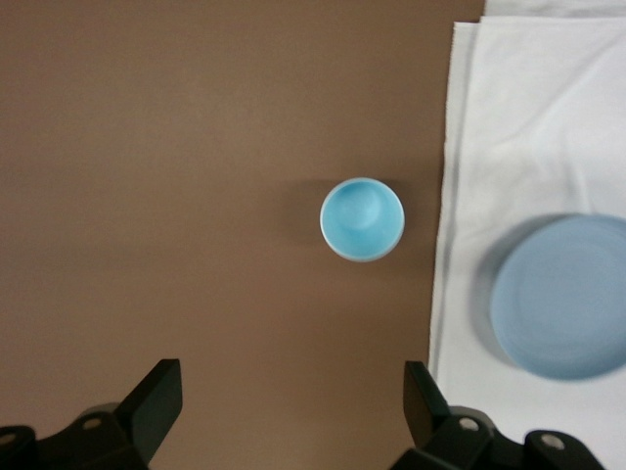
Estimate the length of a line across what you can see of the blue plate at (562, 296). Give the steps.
Actual size ≈ 19.2 cm
Opposite edges: (557, 220), (557, 379)
Size in pixels = 379 − 220 = 159 px
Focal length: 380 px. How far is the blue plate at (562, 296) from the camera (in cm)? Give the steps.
Depth = focal length × actual size ÷ size in pixels = 380 × 19.2 ÷ 159 = 45.9 cm
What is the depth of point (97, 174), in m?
0.431
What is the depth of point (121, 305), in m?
0.465
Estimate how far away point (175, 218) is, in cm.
43.9
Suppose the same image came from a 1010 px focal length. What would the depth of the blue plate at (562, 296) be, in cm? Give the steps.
Depth = focal length × actual size ÷ size in pixels = 1010 × 19.2 ÷ 159 = 122.0 cm
